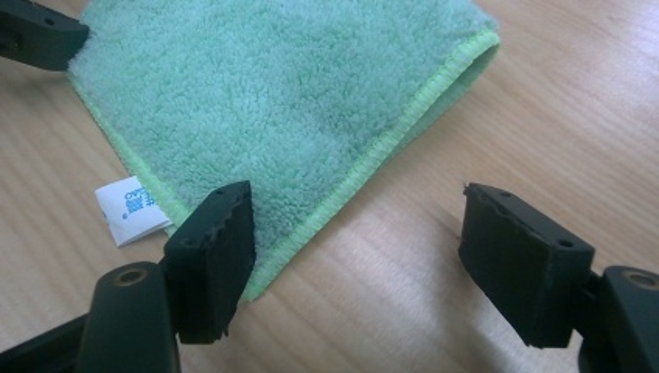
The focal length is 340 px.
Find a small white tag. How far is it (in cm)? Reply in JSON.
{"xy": [135, 218], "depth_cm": 11.2}
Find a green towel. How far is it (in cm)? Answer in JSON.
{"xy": [268, 92], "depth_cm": 10.0}
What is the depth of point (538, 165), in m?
0.119
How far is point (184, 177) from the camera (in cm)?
10.0
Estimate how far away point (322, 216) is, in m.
0.092
